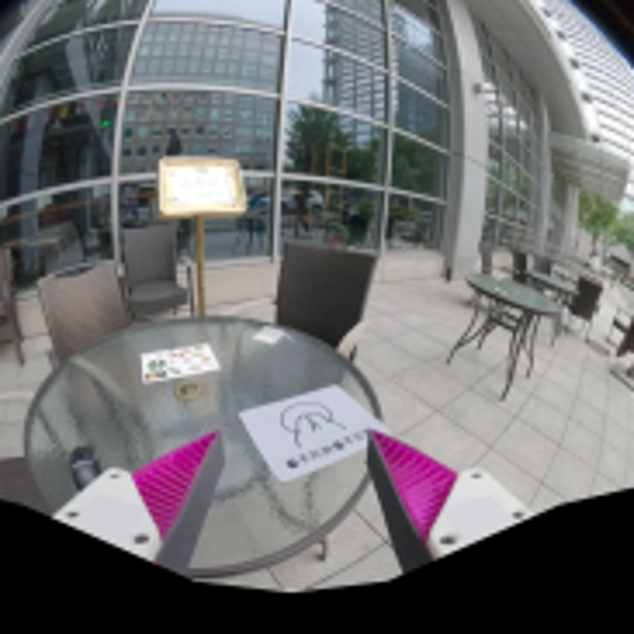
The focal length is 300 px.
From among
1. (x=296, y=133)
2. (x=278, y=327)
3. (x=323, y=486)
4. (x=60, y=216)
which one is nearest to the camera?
(x=323, y=486)

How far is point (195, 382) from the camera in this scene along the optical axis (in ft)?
2.345

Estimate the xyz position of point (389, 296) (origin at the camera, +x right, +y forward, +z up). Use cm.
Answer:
(97.7, 397.8, 27.8)

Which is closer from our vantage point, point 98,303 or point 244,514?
point 244,514

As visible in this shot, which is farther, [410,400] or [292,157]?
[292,157]

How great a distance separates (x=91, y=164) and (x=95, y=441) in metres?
2.945

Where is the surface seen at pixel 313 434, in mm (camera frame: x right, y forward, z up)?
(-4, 595, -243)

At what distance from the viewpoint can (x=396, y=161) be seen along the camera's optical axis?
13.061ft

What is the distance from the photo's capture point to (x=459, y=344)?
2.482 meters

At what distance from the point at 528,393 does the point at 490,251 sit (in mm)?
2289

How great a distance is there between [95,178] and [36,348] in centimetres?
176.4

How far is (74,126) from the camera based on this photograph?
1.745 m

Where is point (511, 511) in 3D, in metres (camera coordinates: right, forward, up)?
(0.067, 0.067, -0.064)

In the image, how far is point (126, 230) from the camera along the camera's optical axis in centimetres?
222.8

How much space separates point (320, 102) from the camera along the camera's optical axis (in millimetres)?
3040

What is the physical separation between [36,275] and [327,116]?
390.0cm

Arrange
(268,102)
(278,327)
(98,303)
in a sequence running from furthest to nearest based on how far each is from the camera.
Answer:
(268,102) > (98,303) > (278,327)

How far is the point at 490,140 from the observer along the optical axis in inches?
180.46

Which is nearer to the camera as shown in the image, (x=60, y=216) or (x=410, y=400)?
(x=410, y=400)

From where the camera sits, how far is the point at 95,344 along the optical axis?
0.801 meters

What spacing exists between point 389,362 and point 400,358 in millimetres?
119

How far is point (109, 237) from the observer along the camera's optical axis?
8.078 feet

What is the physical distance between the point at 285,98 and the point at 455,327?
324.0cm
